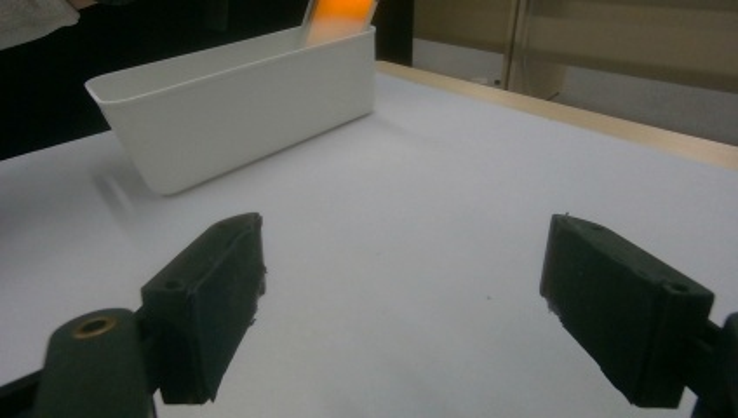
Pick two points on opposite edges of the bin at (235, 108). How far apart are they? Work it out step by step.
Real size ≈ 25.3 cm
Opposite edges: (121, 140), (374, 50)
Apparent size = √((374 − 121)² + (140 − 50)²) = 269 px
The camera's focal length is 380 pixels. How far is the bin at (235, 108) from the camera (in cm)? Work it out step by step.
Distance = focal length × real size / apparent size = 380 × 25.3 / 269 = 35.7 cm
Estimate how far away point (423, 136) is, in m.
0.393
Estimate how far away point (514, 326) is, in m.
0.209
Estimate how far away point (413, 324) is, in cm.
21.5
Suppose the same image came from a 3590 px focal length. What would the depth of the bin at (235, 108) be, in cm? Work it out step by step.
Distance = focal length × real size / apparent size = 3590 × 25.3 / 269 = 337.6 cm
